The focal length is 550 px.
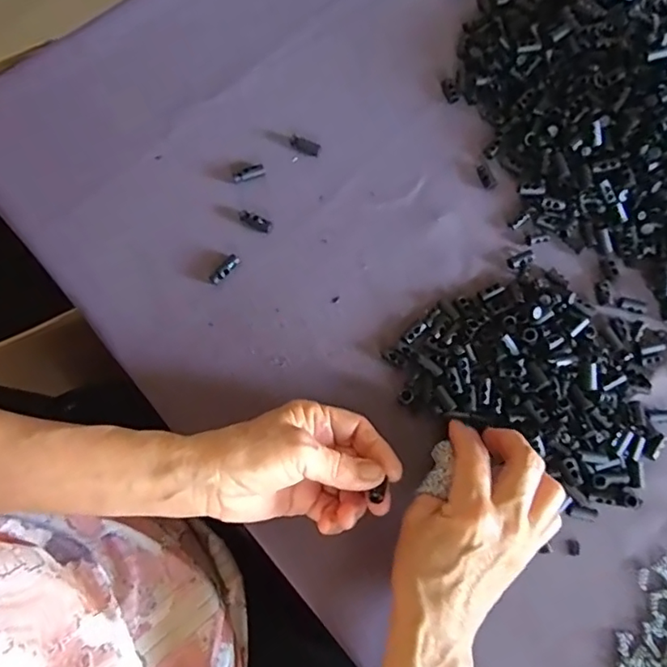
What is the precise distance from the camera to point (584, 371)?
0.372m

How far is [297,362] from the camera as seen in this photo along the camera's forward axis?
391 mm

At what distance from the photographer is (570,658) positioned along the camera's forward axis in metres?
0.355

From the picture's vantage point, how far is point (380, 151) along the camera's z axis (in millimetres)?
429

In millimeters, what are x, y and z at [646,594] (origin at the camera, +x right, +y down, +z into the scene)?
(203, 169, 357)

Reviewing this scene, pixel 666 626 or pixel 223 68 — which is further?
pixel 223 68

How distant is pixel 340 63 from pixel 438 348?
0.248m

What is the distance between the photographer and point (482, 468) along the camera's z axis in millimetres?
319

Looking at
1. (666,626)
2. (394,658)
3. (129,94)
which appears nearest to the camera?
(394,658)

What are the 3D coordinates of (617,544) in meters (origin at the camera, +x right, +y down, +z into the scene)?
(0.188, 0.140, 0.365)

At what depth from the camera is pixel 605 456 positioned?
368 mm

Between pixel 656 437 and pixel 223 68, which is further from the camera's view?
pixel 223 68

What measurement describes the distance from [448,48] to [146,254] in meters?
0.294

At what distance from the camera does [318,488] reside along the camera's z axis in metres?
0.353

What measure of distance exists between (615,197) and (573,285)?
7.1cm

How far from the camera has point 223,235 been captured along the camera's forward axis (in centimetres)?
40.9

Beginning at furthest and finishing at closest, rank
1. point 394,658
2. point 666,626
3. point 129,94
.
1. point 129,94
2. point 666,626
3. point 394,658

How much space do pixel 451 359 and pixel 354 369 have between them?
6.8 centimetres

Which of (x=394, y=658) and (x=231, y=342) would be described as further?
(x=231, y=342)

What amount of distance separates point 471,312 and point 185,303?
8.01 inches

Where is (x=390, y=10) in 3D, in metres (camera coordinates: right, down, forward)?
(0.048, -0.274, 0.468)

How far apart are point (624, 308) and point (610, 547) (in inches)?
6.55

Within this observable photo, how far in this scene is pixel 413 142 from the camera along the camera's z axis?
0.431 metres
